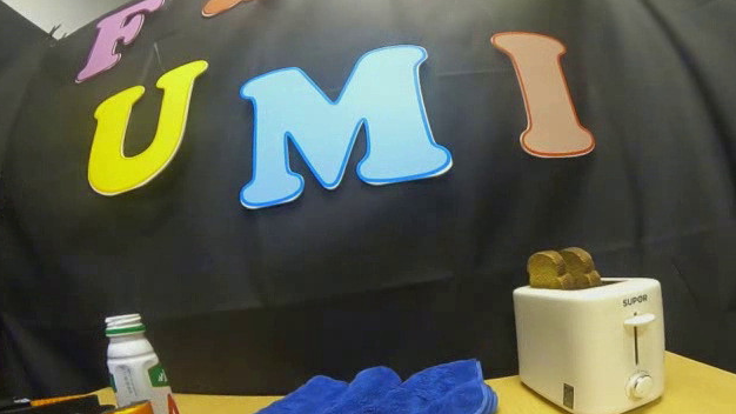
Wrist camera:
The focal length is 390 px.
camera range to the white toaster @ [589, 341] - 30.1cm
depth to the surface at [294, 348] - 58.2cm
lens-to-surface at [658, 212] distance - 56.5cm
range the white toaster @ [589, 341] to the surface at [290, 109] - 63.7cm
